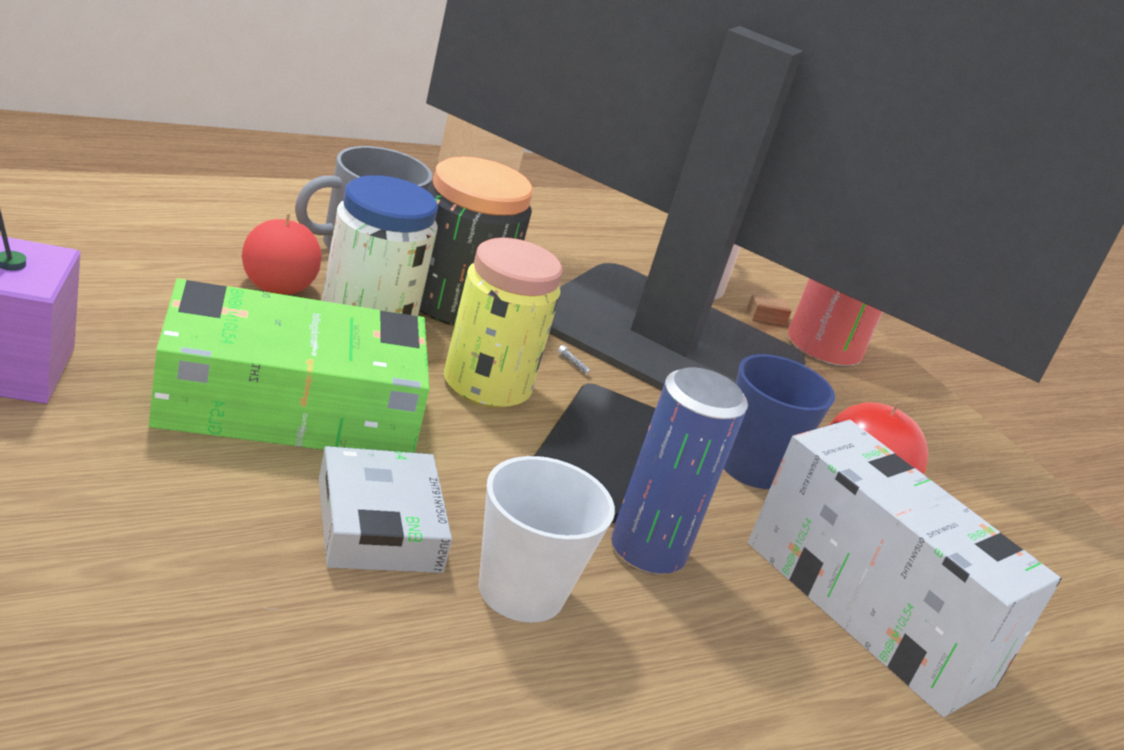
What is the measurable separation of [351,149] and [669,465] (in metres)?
0.48

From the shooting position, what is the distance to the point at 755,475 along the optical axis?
36.28 inches

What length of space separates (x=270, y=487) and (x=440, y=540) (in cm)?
12.3

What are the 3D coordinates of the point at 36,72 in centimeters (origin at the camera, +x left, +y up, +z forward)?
(140.4, 80.8, 328.6)

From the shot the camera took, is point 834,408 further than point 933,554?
Yes

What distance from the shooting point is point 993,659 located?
758mm

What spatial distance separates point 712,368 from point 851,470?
0.27 meters

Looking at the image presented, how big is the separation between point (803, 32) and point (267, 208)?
1.634 ft

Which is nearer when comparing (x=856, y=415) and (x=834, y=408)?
(x=856, y=415)

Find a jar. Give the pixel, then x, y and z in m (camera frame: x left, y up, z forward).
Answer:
(381, 245), at (0.136, 0.098, 0.928)

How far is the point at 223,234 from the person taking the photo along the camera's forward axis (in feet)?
3.46

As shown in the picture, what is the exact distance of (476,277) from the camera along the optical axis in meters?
0.89

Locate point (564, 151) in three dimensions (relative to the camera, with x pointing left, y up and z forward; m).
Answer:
(-0.002, 0.195, 1.075)

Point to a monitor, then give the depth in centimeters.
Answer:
(817, 157), 96.9 centimeters

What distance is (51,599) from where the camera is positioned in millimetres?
659

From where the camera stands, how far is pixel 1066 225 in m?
0.90

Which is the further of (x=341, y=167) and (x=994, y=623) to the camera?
(x=341, y=167)

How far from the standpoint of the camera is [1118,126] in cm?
85.8

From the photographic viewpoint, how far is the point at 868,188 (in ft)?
3.14
